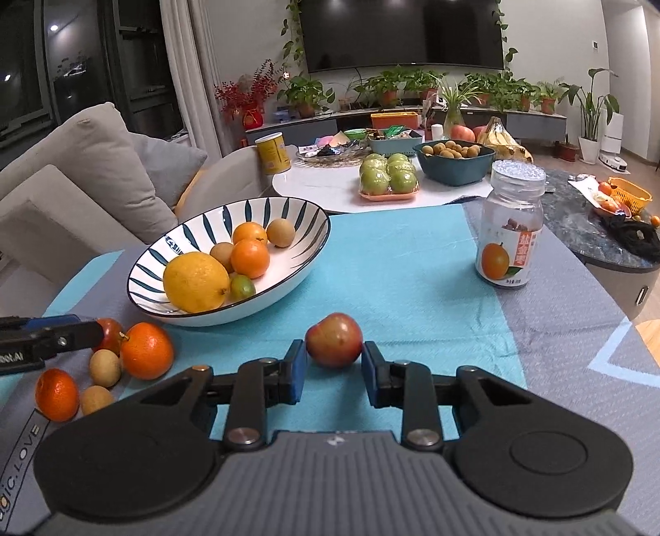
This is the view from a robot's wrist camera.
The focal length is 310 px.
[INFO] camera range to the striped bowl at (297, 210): 0.29 m
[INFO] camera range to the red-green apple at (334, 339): 0.14 m
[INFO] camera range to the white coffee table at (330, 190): 0.71 m
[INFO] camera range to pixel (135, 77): 1.38 m
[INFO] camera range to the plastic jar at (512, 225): 0.17 m
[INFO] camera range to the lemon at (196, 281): 0.19 m
